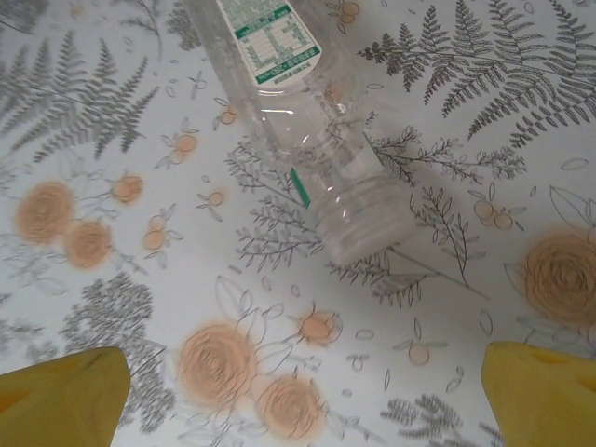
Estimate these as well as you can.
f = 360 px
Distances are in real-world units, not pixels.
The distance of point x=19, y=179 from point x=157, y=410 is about 17.5 cm.
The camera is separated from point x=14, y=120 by 24.9 cm.
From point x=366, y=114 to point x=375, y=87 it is 1.8 cm.
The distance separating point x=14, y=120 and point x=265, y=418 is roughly 25.7 cm.
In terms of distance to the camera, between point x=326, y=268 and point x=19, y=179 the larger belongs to point x=19, y=179.
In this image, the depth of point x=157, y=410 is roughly 17.8 cm.
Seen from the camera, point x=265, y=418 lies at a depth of 16.9 cm.
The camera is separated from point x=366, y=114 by 20.5 cm.
